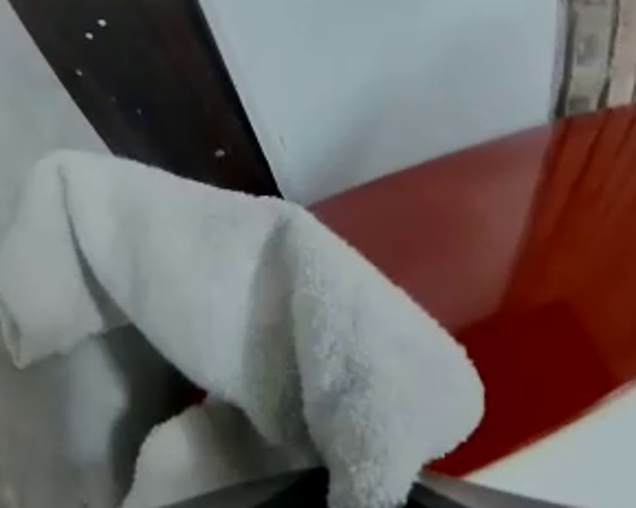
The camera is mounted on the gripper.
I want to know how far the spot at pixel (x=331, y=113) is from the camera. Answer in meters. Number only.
0.229

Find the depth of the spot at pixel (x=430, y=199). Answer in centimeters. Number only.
21.0

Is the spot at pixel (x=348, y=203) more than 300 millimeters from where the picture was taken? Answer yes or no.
no

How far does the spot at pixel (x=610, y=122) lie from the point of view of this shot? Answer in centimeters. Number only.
20.3

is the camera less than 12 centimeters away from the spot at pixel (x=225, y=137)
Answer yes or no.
no

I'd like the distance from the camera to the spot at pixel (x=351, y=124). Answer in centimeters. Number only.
23.9

